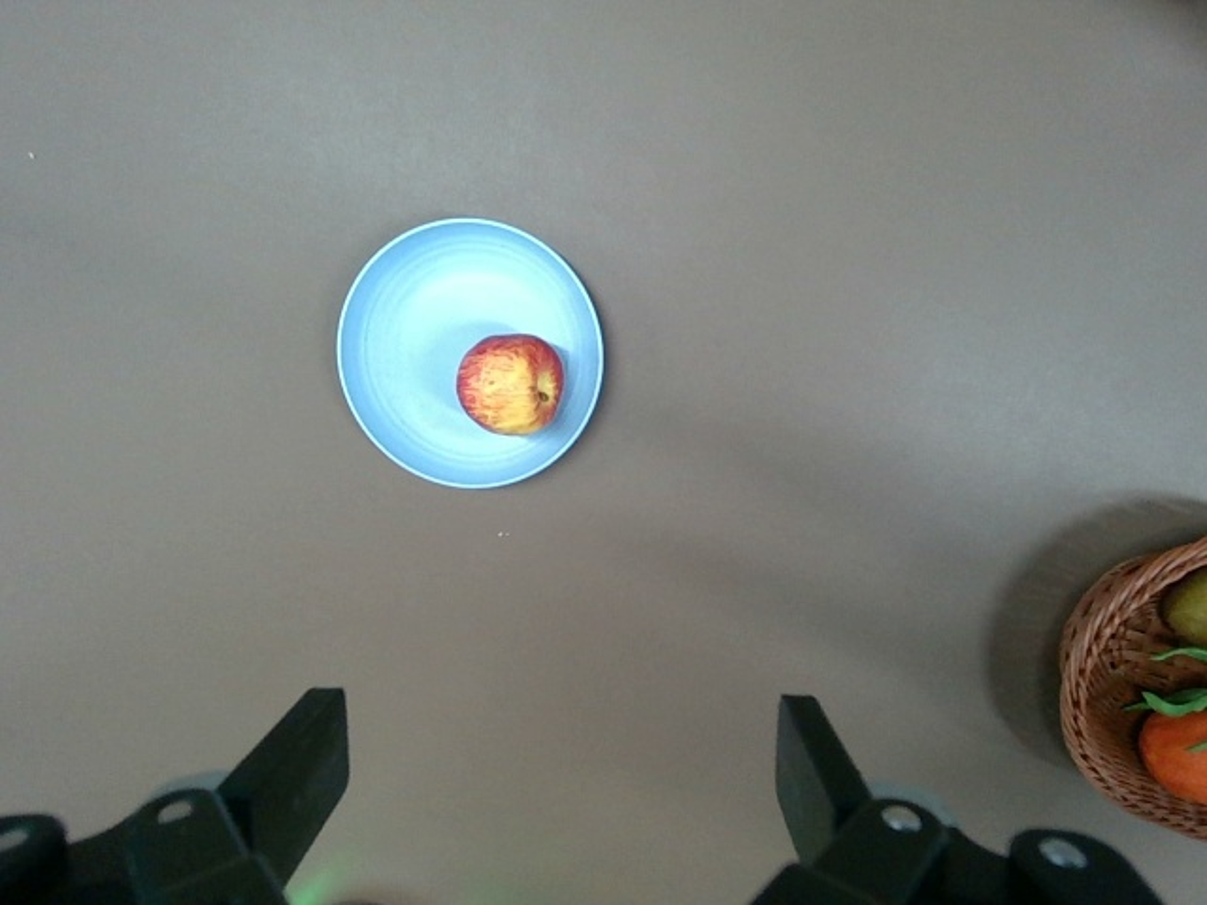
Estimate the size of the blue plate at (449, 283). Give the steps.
True size ≈ 20.0 cm
Edge pixels: (470, 219), (470, 487)
Size in the image = 487 - 219 = 268 px
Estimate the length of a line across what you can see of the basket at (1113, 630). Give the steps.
True size ≈ 19.4 cm
Edge pixels: (1133, 560), (1133, 813)
Size in the image = 813 - 560 = 253 px
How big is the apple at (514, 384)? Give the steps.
True size ≈ 7.4 cm
Edge pixels: (457, 384), (562, 384)
Size in the image = 562 - 457 = 105 px
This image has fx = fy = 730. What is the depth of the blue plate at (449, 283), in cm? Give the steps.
Depth = focal length * true size / size in the image = 730 * 20.0 / 268 = 54.5 cm
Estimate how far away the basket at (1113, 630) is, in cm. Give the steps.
Depth = focal length * true size / size in the image = 730 * 19.4 / 253 = 56.0 cm
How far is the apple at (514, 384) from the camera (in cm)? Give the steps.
Depth = focal length * true size / size in the image = 730 * 7.4 / 105 = 51.4 cm
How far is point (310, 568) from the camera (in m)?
0.609
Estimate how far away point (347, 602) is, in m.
0.614
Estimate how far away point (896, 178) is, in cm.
53.0
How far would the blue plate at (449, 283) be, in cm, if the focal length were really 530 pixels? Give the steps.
Depth = focal length * true size / size in the image = 530 * 20.0 / 268 = 39.6 cm
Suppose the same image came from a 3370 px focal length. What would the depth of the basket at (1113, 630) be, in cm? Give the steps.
Depth = focal length * true size / size in the image = 3370 * 19.4 / 253 = 258.4 cm
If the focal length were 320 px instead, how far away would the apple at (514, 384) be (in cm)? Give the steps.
Depth = focal length * true size / size in the image = 320 * 7.4 / 105 = 22.6 cm
